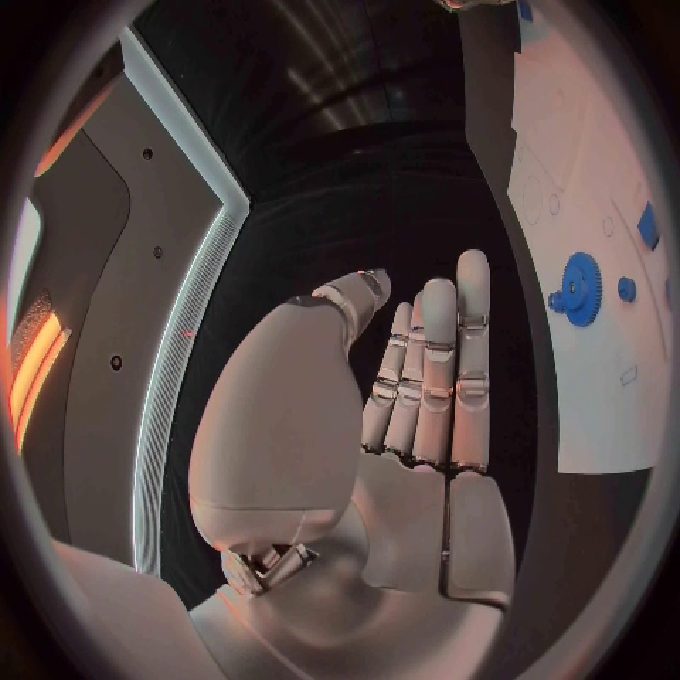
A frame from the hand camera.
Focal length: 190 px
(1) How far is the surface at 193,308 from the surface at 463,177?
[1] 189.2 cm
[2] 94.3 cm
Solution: [1] 189.2 cm
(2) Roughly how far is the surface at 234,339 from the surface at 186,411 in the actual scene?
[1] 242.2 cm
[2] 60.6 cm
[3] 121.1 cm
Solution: [2] 60.6 cm
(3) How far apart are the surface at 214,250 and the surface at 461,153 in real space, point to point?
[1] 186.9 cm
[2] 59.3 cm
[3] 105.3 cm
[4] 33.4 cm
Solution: [1] 186.9 cm
